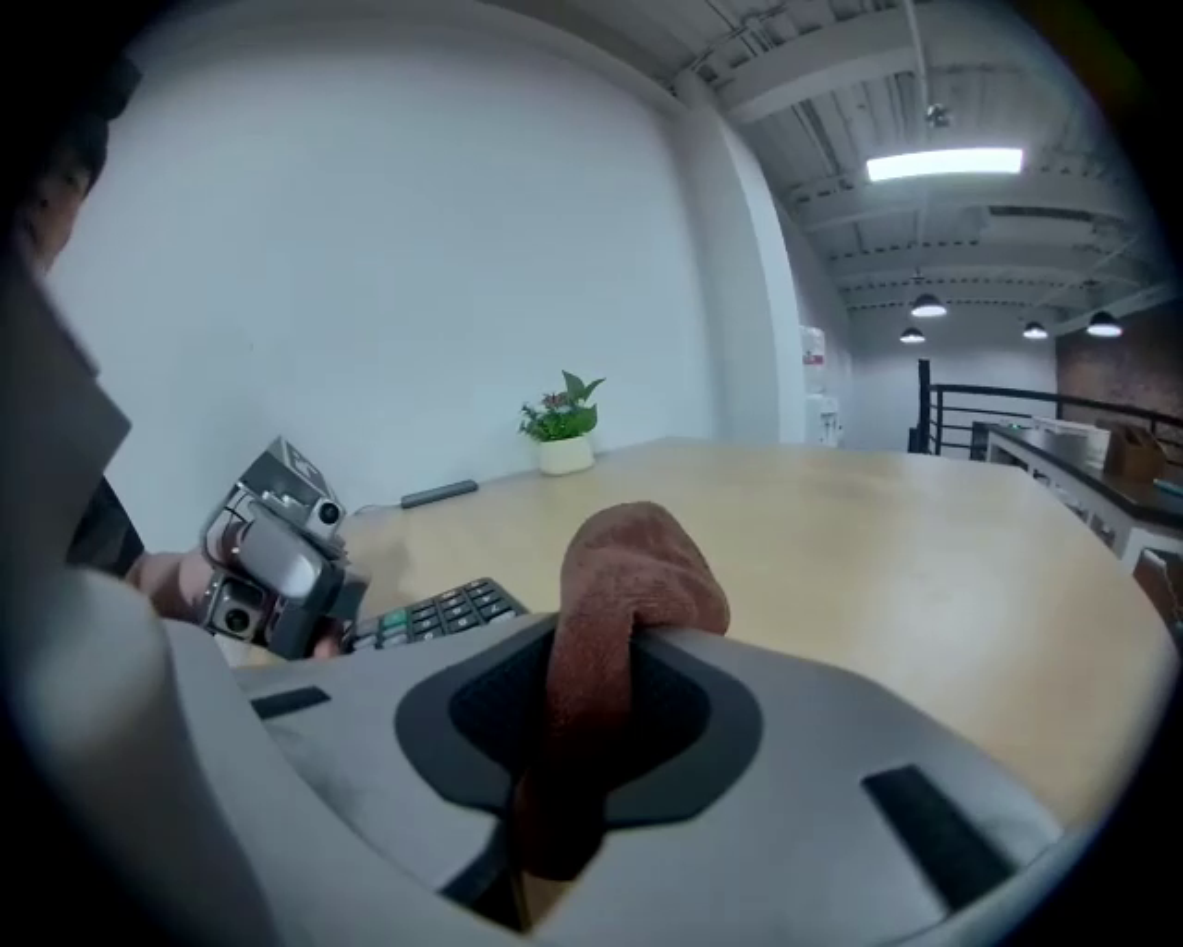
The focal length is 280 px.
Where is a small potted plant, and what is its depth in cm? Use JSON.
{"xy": [561, 426], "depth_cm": 60.0}
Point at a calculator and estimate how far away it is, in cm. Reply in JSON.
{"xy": [477, 603], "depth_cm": 17.6}
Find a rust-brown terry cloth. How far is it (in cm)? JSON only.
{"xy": [618, 583], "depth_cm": 9.2}
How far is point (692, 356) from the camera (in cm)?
108.6
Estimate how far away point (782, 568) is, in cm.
20.1
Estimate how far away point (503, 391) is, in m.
0.665
